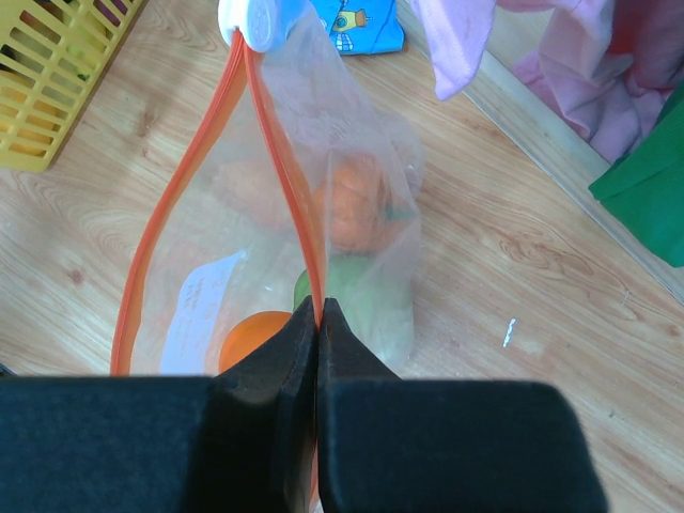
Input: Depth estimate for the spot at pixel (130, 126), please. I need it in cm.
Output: 42 centimetres.
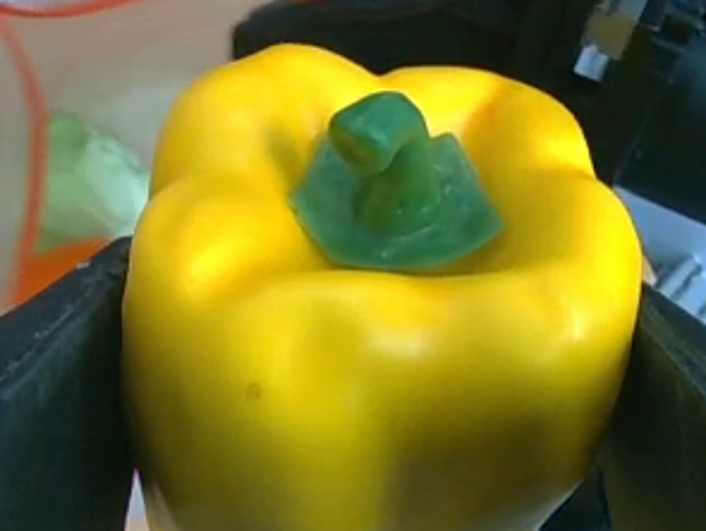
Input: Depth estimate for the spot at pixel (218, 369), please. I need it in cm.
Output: 10 centimetres.
